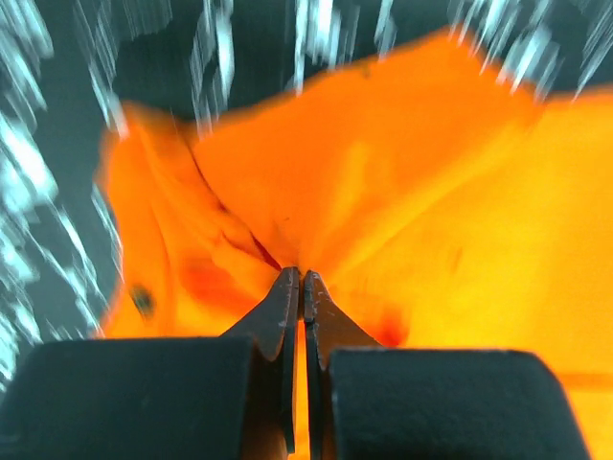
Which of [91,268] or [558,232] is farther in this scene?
[558,232]

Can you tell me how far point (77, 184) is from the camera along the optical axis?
21.2 cm

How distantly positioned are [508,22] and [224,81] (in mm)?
166

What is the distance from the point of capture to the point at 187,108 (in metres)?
0.207

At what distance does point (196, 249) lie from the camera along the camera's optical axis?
215 mm

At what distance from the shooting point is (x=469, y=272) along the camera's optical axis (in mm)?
256

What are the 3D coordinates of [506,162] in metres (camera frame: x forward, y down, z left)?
(0.236, -0.045, -0.126)

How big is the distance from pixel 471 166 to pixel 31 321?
0.291 metres

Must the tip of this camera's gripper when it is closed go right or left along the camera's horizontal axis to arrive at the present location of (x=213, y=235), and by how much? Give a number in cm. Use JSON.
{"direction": "left", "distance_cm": 5.2}

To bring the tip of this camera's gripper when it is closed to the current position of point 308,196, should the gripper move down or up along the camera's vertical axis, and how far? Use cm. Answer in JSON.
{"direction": "up", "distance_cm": 4.0}

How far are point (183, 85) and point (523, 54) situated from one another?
19.8 cm

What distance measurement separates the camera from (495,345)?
0.906 ft

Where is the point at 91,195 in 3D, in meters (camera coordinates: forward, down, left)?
(0.214, -0.022, 0.125)

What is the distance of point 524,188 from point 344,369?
0.840 ft

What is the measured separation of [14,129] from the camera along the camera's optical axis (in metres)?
0.201

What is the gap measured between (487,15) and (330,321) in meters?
0.211

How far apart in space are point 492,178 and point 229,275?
177mm

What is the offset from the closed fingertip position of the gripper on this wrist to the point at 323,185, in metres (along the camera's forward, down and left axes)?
(0.060, -0.046, -0.010)

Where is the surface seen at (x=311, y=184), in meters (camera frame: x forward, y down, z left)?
(0.209, -0.027, -0.002)

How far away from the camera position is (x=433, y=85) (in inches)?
8.47

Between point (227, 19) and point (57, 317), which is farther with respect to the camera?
point (57, 317)

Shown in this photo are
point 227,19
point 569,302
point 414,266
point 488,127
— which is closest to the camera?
point 227,19

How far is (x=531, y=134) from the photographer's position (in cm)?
23.4

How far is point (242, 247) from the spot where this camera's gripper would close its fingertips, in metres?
0.075

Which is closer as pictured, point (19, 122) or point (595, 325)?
point (19, 122)

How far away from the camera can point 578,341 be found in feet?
0.918

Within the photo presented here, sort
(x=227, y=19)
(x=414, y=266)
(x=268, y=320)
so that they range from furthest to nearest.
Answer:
(x=414, y=266) > (x=227, y=19) > (x=268, y=320)
